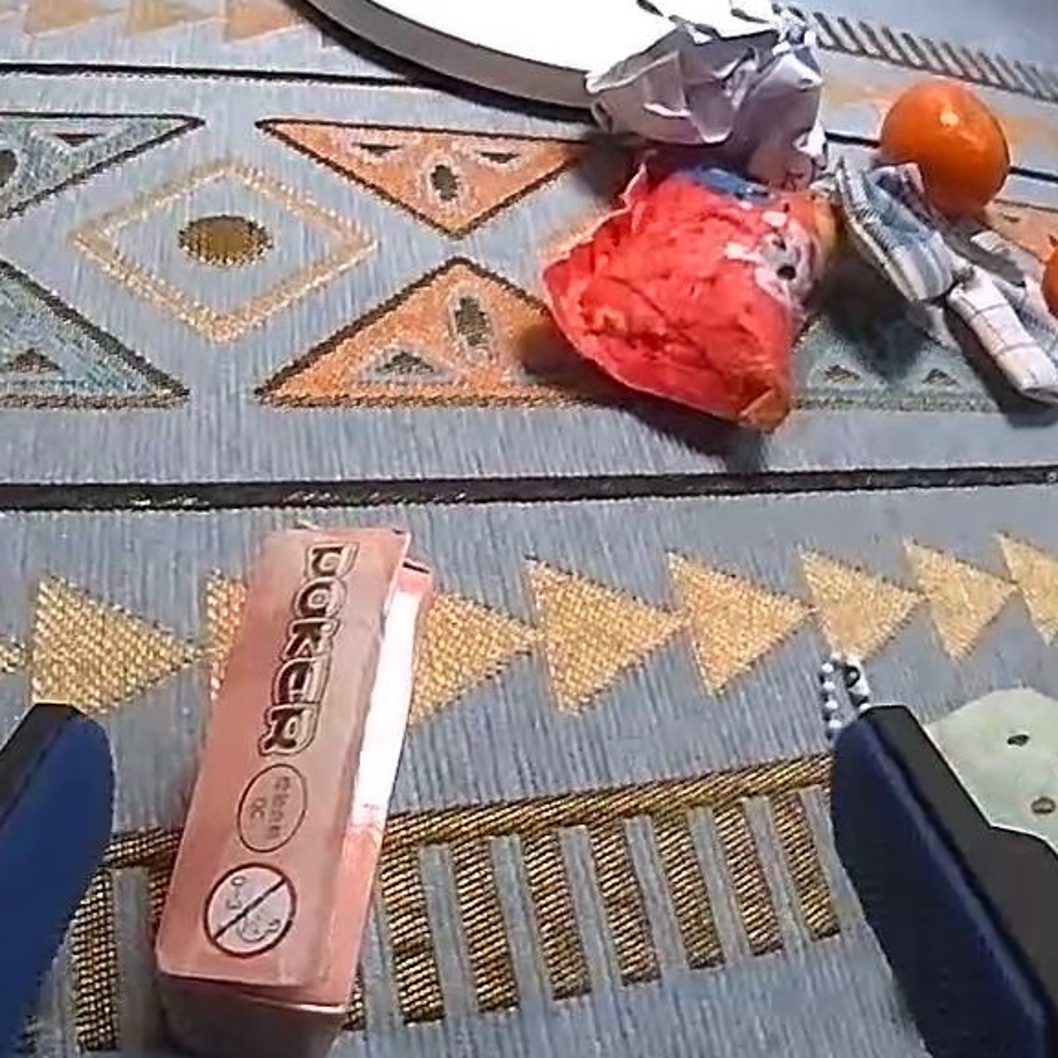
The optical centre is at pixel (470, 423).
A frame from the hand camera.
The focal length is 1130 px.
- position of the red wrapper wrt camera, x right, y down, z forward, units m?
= (0.045, -0.027, 0.222)
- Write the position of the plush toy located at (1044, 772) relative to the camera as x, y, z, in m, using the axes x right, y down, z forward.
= (0.088, 0.054, 0.149)
